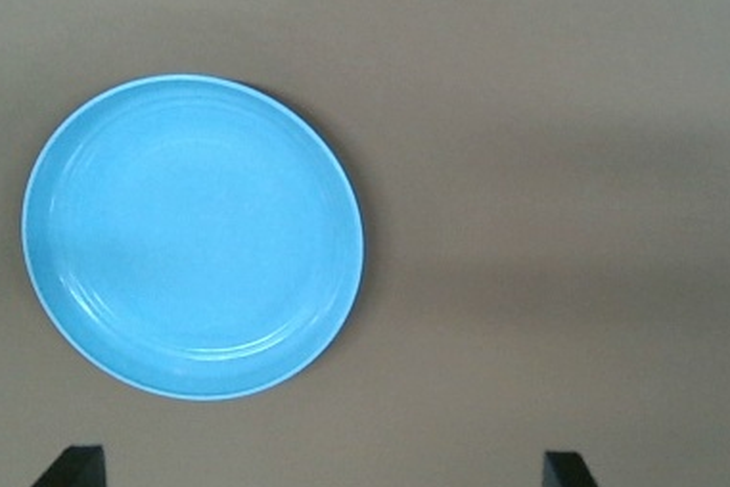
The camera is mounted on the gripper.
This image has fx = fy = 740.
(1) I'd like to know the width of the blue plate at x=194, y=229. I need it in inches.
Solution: 7.9
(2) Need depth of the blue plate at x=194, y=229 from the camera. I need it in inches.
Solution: 17.8
